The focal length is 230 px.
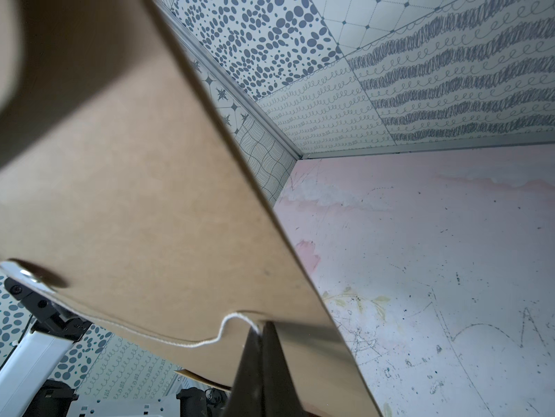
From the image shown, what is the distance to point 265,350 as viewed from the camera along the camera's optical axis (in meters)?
0.078

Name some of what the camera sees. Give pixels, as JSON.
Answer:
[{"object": "string", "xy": [192, 344]}]

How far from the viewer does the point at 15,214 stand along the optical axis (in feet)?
0.209

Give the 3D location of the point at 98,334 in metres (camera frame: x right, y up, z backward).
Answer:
(-0.516, -0.337, -0.634)

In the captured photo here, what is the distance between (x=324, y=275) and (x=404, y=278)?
176 millimetres

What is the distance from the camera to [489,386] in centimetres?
33.6

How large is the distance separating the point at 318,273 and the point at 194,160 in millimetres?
592

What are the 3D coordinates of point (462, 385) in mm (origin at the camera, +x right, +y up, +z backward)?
(255, -229, -352)

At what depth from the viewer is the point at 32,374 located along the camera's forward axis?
0.284 metres

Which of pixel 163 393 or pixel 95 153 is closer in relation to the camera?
pixel 95 153

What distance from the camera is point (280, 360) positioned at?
0.245ft

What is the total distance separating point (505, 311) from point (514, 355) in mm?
52

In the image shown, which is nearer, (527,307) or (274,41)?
(527,307)

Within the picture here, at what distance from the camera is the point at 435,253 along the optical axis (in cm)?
45.4

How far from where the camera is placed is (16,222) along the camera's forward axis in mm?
67

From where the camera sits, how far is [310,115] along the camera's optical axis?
28.49 inches

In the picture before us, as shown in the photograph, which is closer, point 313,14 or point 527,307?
point 527,307

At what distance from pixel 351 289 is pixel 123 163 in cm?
54.4
